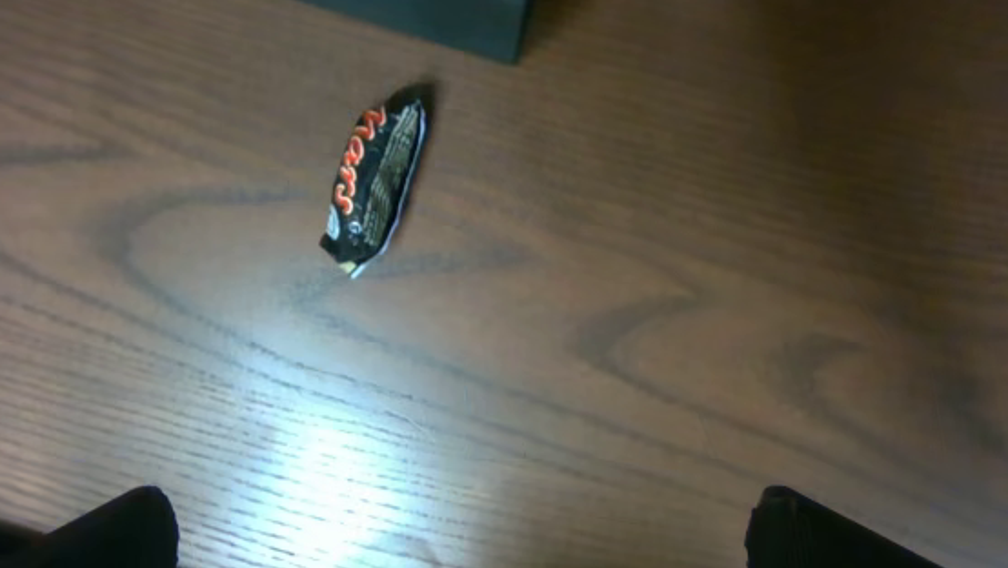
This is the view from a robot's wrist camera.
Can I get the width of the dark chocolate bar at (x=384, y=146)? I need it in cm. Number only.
3.3
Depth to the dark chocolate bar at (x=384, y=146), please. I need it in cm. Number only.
24.6
